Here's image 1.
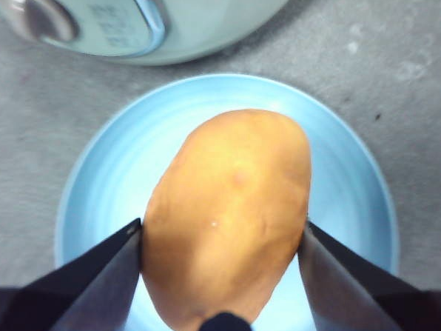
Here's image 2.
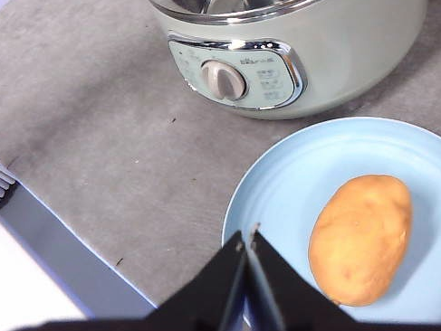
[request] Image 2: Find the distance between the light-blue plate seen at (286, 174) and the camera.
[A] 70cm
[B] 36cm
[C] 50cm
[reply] B
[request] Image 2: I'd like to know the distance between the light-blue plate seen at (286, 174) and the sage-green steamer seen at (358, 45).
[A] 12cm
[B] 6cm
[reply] A
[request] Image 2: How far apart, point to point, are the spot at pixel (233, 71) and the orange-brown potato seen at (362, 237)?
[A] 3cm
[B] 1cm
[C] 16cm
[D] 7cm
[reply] C
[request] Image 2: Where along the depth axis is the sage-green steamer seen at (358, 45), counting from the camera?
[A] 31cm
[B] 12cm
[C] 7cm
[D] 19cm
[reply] A
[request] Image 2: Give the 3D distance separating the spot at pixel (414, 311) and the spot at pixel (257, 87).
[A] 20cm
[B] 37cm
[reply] A
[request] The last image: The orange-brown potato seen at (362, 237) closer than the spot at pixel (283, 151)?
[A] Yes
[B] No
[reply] A
